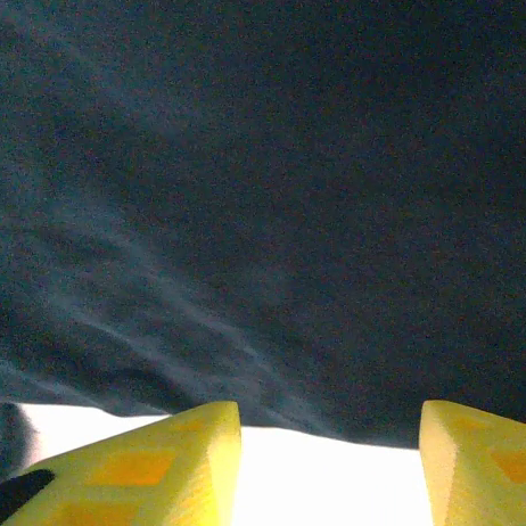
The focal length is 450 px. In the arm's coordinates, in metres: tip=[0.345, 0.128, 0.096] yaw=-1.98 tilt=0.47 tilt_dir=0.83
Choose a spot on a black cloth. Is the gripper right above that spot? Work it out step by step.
Black cloth: pixel (329, 206)
Spot straight below the gripper: (423, 289)
Offset right in the picture ~ -0.036 m
Offset up in the picture ~ 0.028 m
Picture right, in the arm's axes = (cos(yaw), sin(yaw)) = (cos(-1.98), sin(-1.98)) = (-0.398, -0.917)
Picture up, in the arm's axes = (-sin(yaw), cos(yaw)) = (0.917, -0.398)
Move = offset right * picture right + offset up * picture up = -0.036 * (-0.398, -0.917) + 0.028 * (0.917, -0.398) = (0.040, 0.022) m
Goal = tip + move = (0.345, 0.128) + (0.040, 0.022) = (0.385, 0.150) m
Length of the move = sqrt(0.040**2 + 0.022**2) = 0.046 m
Lined up (within 0.02 m)? 0.046 >= 0.02, so no
